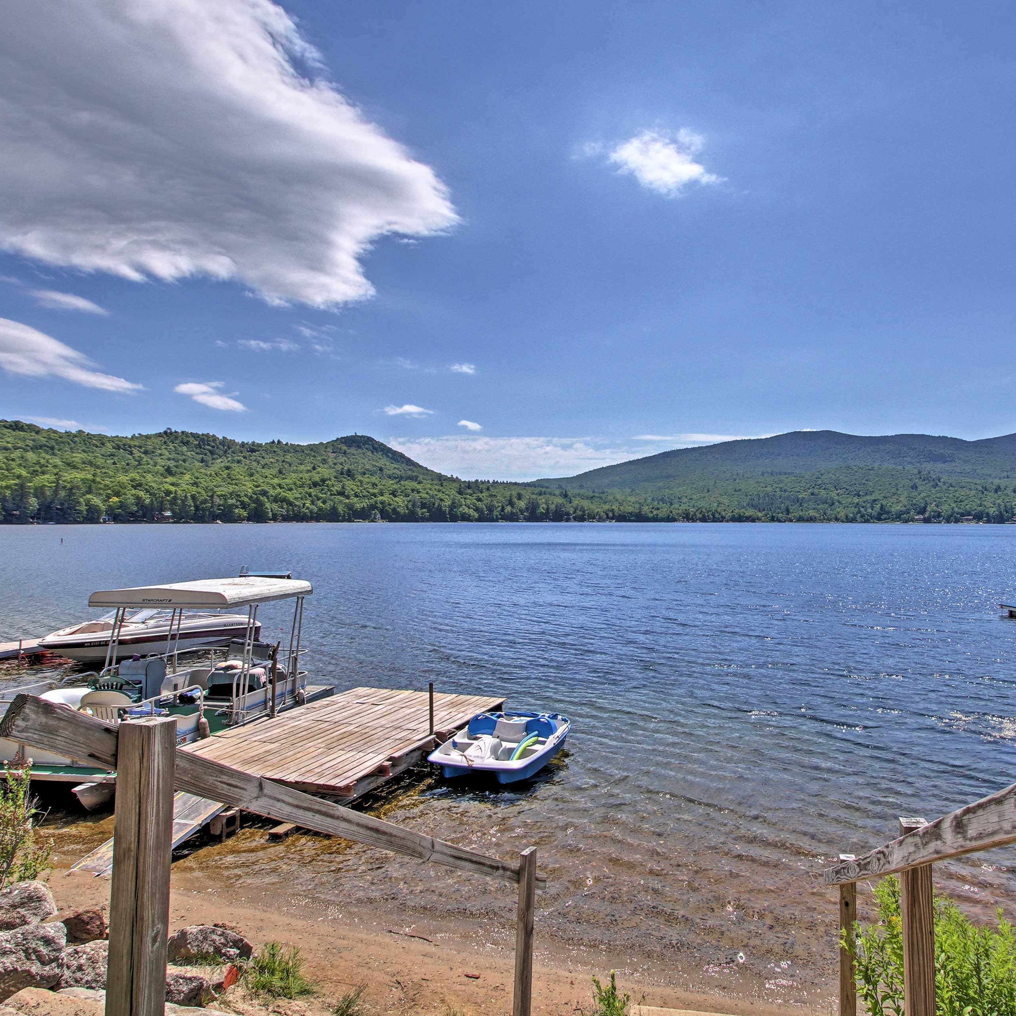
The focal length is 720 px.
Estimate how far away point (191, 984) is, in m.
5.60
